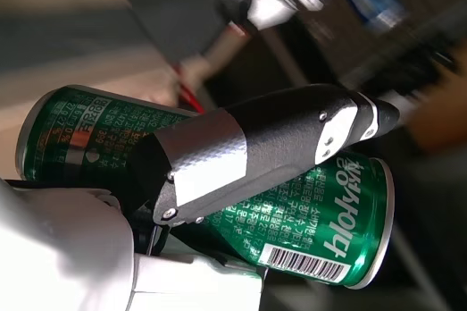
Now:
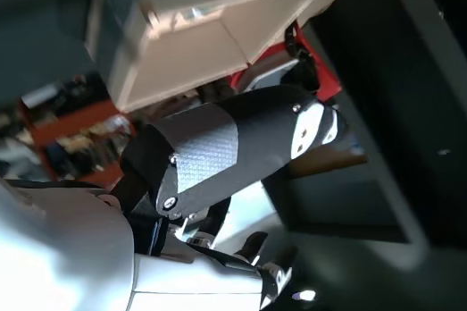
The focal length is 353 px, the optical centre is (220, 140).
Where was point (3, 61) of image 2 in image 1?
out of view
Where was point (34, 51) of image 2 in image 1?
out of view
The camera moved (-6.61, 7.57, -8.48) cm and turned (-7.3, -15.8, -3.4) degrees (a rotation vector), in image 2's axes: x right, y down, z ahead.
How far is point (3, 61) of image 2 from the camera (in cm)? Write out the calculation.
Match in image 1: out of view, so can't triangulate
Depth by eye ≈ 38.2 cm
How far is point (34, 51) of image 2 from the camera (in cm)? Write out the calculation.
Match in image 1: out of view, so can't triangulate
Depth by eye ≈ 39.5 cm
